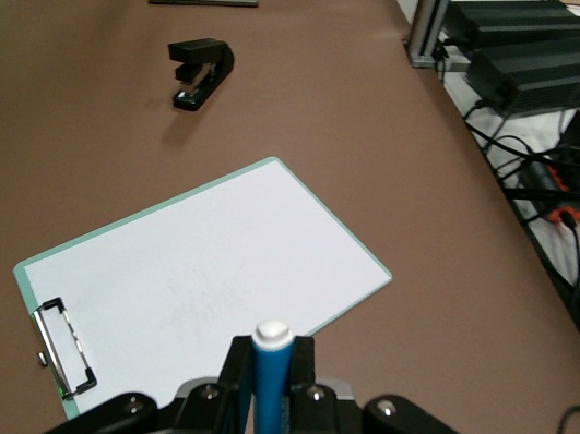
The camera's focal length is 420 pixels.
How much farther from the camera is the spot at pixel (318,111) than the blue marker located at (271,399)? 47.0cm
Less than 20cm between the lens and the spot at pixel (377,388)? no
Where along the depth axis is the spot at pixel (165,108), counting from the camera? 59.9cm
